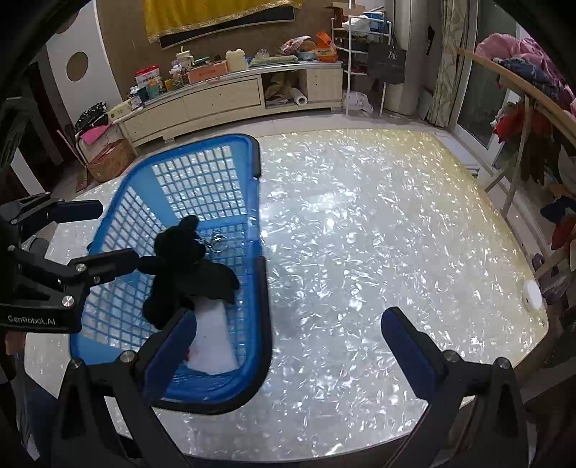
> closer one? the spot at pixel (257, 175) / the spot at pixel (453, 217)
A) the spot at pixel (453, 217) B) the spot at pixel (257, 175)
B
> What distance is the spot at pixel (204, 223) from the camera at?
A) 0.331 m B) 0.036 m C) 0.075 m D) 0.158 m
A
> Which is at a greater distance from the camera, the spot at pixel (203, 333) or the spot at pixel (293, 74)?
A) the spot at pixel (203, 333) B) the spot at pixel (293, 74)
B
> depth of the spot at pixel (142, 313)
A) 0.099 m B) 0.207 m
B
> How much distance lies between the spot at pixel (142, 313) and the spot at pixel (204, 223), point to point?
A) 0.342 m B) 0.172 m C) 0.087 m D) 0.044 m
B
> Depth of the spot at pixel (219, 427) from the viewer?
A) 0.093 m B) 0.178 m C) 0.049 m
B
